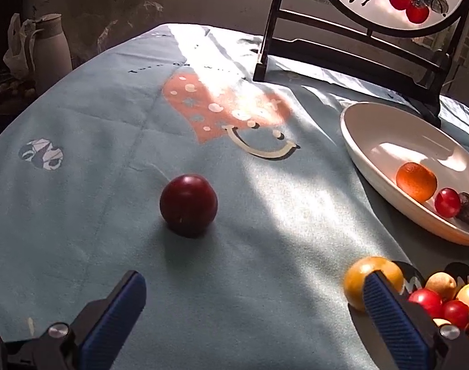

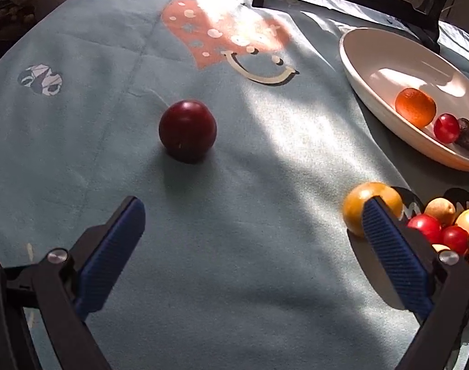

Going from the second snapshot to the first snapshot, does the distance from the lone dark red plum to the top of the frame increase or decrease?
increase
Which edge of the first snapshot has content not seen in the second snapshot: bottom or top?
top
